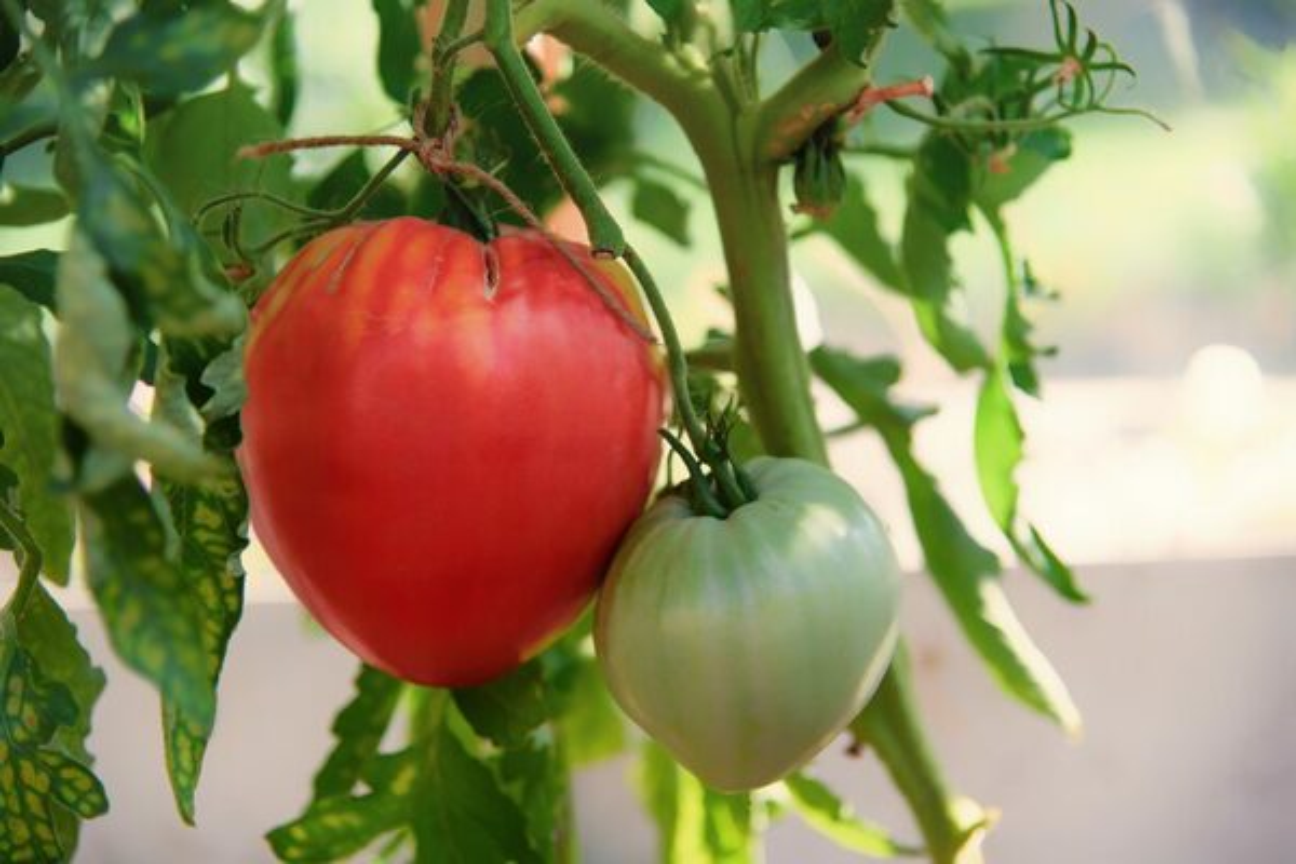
Operator: Find the true width of the green tomato at (750, 623).
Robot: 0.067 m
Operator: Find the true width of the ripening tomato at (448, 439).
Robot: 0.091 m
Operator: How long is the green leaf at (206, 579) at its longest point?
Robot: 0.097 m
Operator: what is distance of the tomato calyx at (713, 469) to the camera
Robot: 0.571 m
